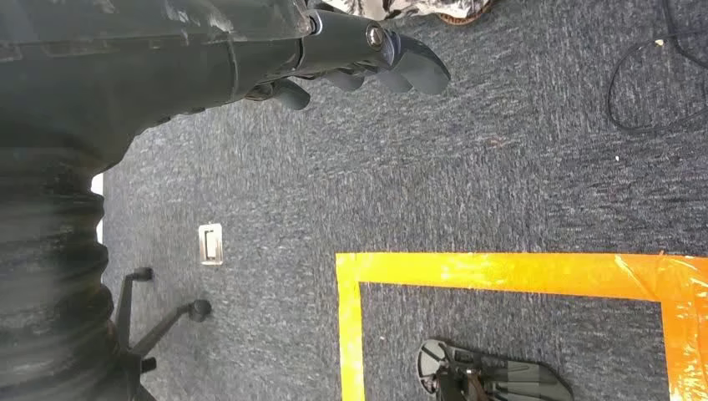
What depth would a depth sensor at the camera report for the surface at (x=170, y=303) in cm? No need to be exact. 115cm
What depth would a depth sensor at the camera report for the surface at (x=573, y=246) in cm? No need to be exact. 48cm
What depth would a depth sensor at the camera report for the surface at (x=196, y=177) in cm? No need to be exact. 106cm
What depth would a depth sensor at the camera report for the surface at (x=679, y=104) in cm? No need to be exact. 42cm
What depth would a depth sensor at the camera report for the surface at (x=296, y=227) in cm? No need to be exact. 80cm
